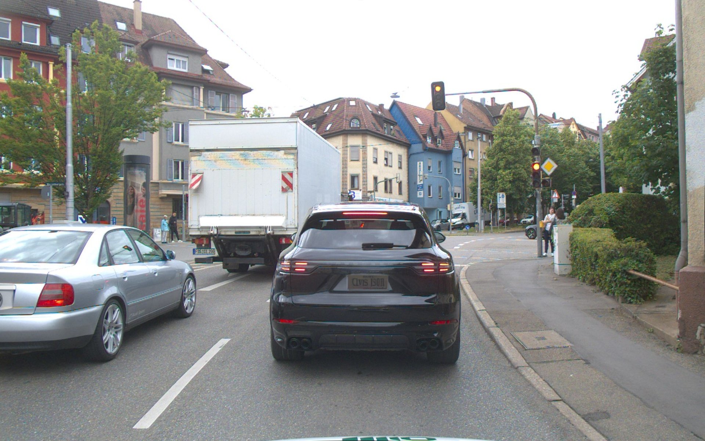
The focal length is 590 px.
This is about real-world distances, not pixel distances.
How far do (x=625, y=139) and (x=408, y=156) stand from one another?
203 feet

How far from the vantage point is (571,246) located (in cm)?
1284

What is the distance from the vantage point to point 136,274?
22.5 feet

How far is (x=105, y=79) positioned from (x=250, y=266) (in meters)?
17.8

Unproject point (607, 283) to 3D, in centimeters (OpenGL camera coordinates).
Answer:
(409, -104, -972)

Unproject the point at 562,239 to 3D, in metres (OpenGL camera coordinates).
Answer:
(4.47, -0.47, -12.95)

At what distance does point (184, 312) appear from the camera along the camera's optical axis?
8.55 metres

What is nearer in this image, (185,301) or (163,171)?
(185,301)

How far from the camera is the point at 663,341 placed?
21.6 feet

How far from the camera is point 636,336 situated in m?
6.89

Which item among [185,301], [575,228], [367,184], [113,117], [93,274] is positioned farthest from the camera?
[367,184]

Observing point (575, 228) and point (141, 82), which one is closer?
point (575, 228)

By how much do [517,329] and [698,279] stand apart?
213cm

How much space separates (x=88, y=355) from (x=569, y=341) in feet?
17.1

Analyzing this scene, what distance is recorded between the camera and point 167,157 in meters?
52.6

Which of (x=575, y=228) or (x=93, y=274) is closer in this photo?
(x=93, y=274)

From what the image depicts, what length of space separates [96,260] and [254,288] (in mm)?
6391

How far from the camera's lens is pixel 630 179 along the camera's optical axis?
662 inches

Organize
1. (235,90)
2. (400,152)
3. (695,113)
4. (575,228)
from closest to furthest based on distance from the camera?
1. (695,113)
2. (575,228)
3. (235,90)
4. (400,152)

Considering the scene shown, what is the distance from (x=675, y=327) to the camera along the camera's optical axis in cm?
678

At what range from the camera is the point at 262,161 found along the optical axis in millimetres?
13209

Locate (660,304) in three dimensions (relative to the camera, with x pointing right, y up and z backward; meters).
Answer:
(4.15, -1.15, -8.17)

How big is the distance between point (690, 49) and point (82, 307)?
6827mm
